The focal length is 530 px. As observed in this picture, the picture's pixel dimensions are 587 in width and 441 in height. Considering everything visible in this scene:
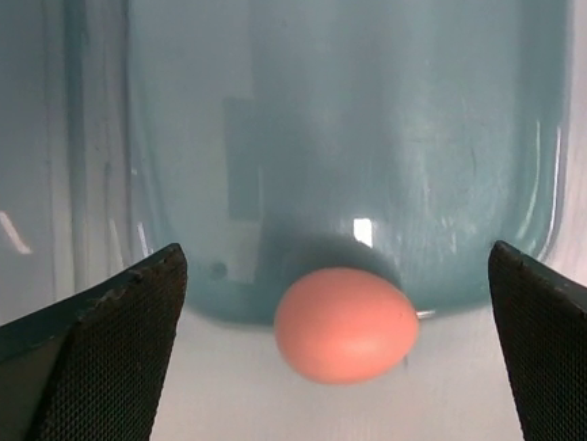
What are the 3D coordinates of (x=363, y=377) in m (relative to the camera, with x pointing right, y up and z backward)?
(0.027, -0.059, -0.203)

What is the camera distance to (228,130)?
0.226 m

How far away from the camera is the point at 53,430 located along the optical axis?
8.6cm

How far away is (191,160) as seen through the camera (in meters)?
0.229

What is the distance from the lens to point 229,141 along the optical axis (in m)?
0.227

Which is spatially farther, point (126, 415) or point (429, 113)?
point (429, 113)

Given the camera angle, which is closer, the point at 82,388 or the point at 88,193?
the point at 82,388

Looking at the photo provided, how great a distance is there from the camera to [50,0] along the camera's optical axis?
0.209 metres

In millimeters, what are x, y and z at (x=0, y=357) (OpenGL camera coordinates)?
(-41, -19, -79)

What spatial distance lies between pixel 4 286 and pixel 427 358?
192 mm

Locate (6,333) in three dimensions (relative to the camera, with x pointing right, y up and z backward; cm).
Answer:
(-4.7, -1.8, -9.3)

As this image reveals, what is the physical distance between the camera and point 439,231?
0.234m

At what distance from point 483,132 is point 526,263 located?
0.377 ft

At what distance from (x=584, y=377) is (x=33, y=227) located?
8.64 inches

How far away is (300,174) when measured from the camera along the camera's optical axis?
0.754 ft

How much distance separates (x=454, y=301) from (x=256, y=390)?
0.102m

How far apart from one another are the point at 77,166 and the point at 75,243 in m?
0.034

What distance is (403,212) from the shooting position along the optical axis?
0.232 m

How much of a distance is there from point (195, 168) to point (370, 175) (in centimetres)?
7.5

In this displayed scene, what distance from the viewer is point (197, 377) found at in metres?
0.257
